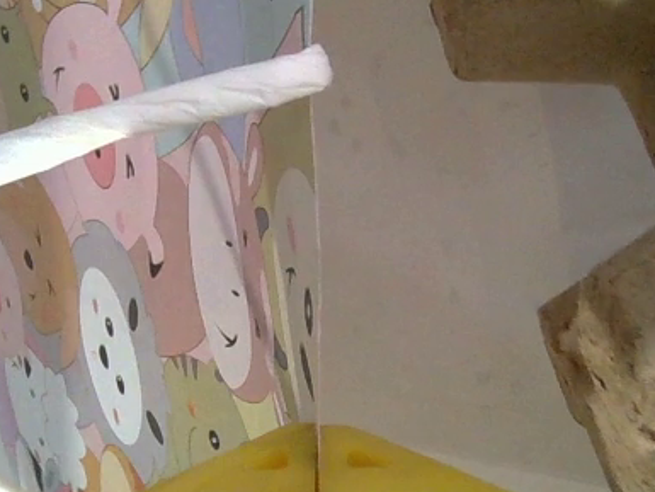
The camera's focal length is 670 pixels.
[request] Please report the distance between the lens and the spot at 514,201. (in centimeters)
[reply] around 43.6 centimeters
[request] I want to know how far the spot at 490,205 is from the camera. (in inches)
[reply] around 17.0 inches
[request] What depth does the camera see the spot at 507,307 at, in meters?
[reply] around 0.423 meters
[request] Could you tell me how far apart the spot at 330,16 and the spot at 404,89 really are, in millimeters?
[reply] around 66 millimeters
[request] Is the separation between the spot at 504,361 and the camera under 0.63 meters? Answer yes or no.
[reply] yes
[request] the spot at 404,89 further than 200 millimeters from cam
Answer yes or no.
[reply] yes
